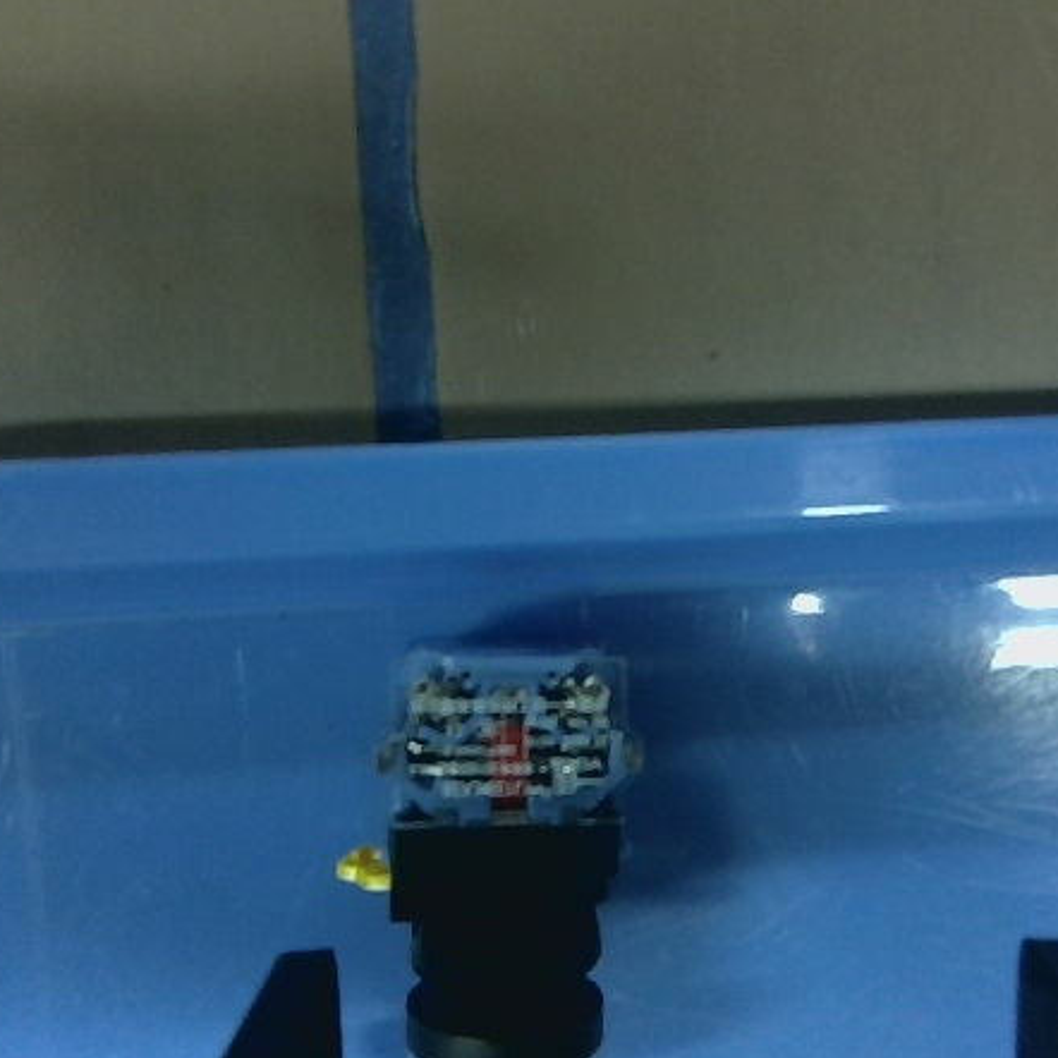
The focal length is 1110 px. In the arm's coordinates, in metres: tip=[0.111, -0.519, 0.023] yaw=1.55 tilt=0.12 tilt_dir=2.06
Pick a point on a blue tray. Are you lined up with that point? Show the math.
Blue tray: at (984, 685)
Going straight down, the gripper lands at: (643, 905)
Offset right in the image ~ 0.059 m
Offset up in the image ~ 0.035 m
Image right, in the arm's axes = (cos(yaw), sin(yaw)) = (cos(1.55), sin(1.55)) = (0.021, 1.000)
Image up, in the arm's axes = (-sin(yaw), cos(yaw)) = (-1.000, 0.021)
Move = offset right * image right + offset up * image up = 0.059 * (0.021, 1.000) + 0.035 * (-1.000, 0.021) = (-0.034, 0.060) m
Goal = tip + move = (0.111, -0.519) + (-0.034, 0.060) = (0.077, -0.459) m
Distance to move = sqrt((-0.034)**2 + 0.060**2) = 0.069 m
Lined up (within 0.02 m)? 0.069 >= 0.02, so no
